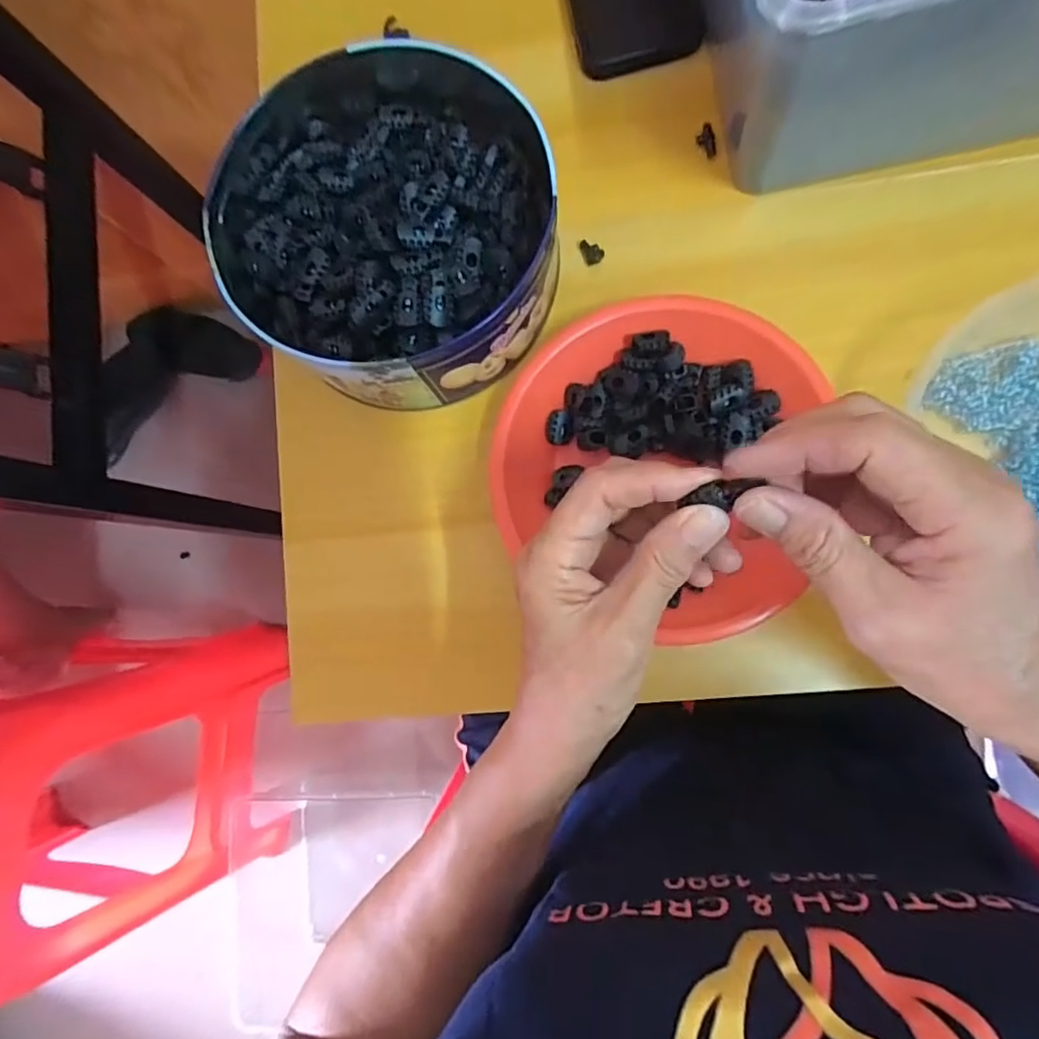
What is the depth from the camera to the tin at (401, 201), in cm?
35.5
